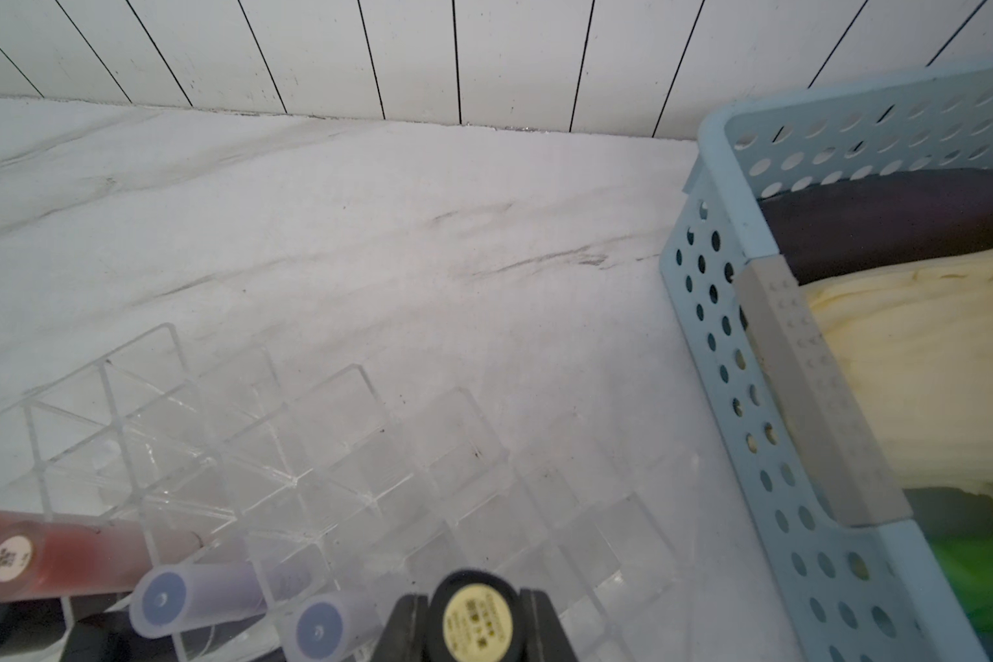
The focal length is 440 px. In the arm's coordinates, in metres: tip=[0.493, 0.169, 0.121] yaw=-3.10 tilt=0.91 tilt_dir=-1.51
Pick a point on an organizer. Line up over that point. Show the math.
Organizer: pixel (888, 639)
Going straight down, the gripper lands at: (472, 616)
Gap right in the image ≈ 0.121 m
Gap up in the image ≈ -0.006 m
Image right, in the arm's axes = (cos(yaw), sin(yaw)) = (cos(-3.10), sin(-3.10)) = (-0.999, -0.042)
Image up, in the arm's axes = (-sin(yaw), cos(yaw)) = (0.042, -0.999)
Move = gap right × image right + gap up × image up = 0.121 × (-0.999, -0.042) + (-0.006) × (0.042, -0.999) = (-0.121, 0.001) m
Target = tip + move = (0.493, 0.169) + (-0.121, 0.001) = (0.372, 0.170) m
Distance to move = √((-0.121)² + 0.001²) = 0.121 m
Already lined up (within 0.02 m)? 0.121 ≥ 0.02, so no
